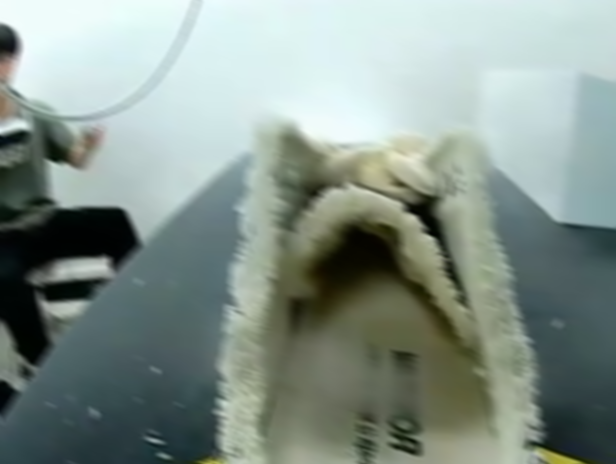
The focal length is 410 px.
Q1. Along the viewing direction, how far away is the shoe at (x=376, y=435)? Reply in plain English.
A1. 99 mm or so.

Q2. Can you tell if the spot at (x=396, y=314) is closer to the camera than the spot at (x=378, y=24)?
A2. Yes

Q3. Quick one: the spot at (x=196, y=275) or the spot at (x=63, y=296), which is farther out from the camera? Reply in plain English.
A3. The spot at (x=63, y=296) sits farther back.

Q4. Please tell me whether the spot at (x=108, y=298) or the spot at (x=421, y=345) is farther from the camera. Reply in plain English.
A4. Probably the spot at (x=108, y=298).

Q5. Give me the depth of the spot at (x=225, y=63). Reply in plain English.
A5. It's 1472 mm away.

